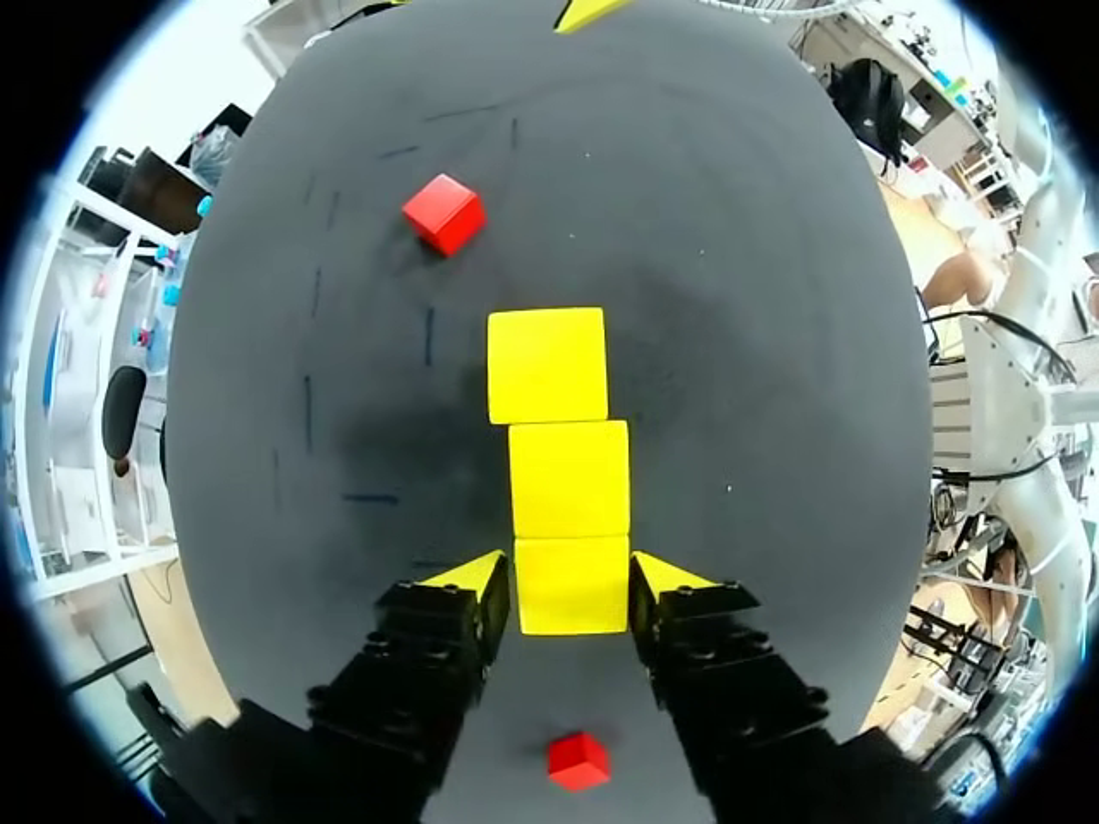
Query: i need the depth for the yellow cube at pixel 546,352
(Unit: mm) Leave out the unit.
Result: 92
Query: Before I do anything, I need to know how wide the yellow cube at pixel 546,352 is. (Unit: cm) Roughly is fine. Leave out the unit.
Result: 3
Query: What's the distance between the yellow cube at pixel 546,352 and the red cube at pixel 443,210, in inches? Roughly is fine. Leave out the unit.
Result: 5
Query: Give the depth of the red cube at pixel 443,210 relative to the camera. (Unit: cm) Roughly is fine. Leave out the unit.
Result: 15
